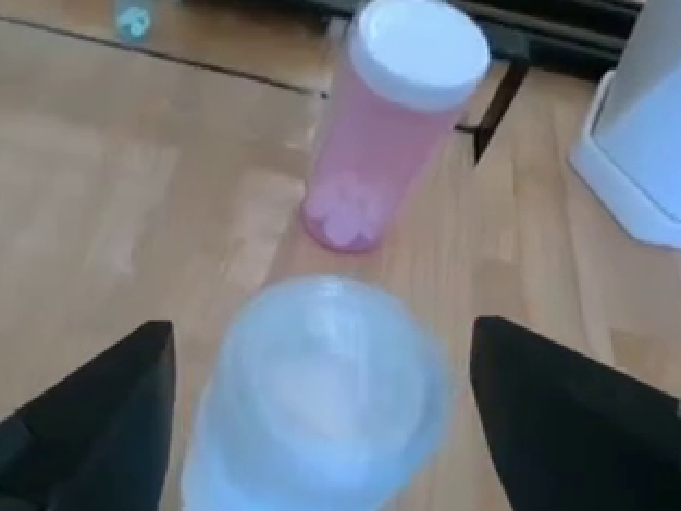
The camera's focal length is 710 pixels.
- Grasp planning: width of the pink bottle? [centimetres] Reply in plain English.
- Around 2.4 centimeters, I'd say.
